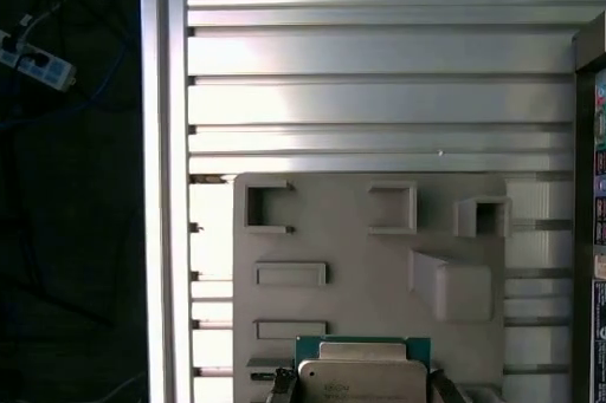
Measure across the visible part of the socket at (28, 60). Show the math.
Actual size ≈ 7.6 cm
Opposite edges: (22, 73), (35, 47)
Size in pixels = √((35 - 22)² + (73 - 47)²) = 29 px
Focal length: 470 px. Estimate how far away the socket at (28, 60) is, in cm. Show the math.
Depth = focal length · actual size / size in pixels = 470 · 7.6 / 29 = 123.2 cm
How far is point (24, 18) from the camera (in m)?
1.20
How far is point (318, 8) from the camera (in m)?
0.38
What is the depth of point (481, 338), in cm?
37.6
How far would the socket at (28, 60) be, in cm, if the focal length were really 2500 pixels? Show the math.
Depth = focal length · actual size / size in pixels = 2500 · 7.6 / 29 = 655.2 cm
